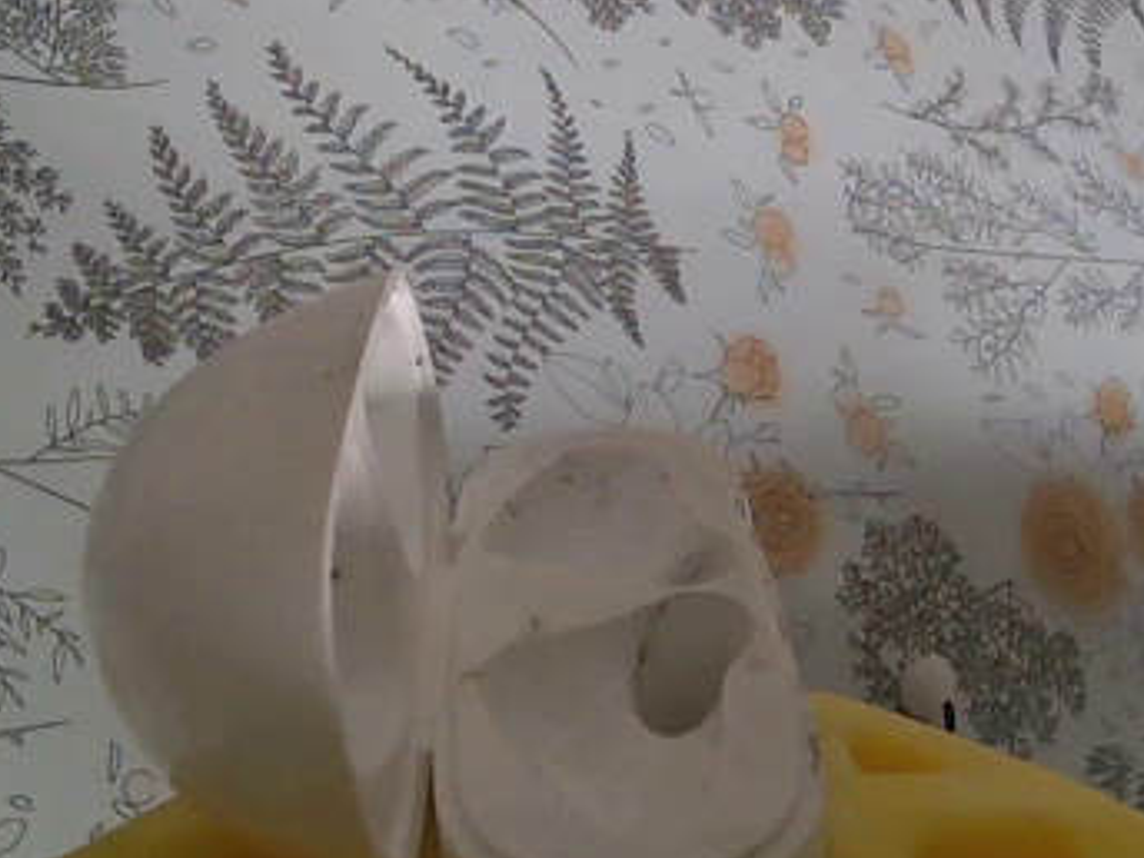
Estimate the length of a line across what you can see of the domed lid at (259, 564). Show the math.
Actual span ≈ 2.0 cm
Edges: (84, 549), (439, 581)
Span in the image = sqrt((439 - 84)^2 + (581 - 549)^2) = 356 px
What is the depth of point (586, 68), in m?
0.35
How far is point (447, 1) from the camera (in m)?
0.34
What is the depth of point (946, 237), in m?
0.40
